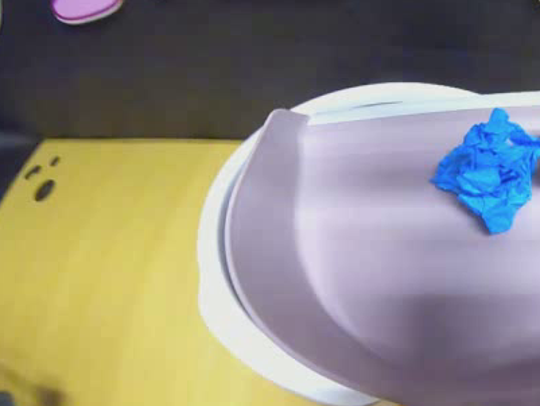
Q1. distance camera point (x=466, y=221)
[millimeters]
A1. 157mm

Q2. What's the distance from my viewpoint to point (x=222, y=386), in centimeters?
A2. 37.0cm

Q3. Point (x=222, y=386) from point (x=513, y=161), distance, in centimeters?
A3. 33.7cm

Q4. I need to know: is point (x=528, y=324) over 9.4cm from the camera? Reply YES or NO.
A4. YES

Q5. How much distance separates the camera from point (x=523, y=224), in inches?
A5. 5.7in

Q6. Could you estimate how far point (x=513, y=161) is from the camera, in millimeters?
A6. 147mm

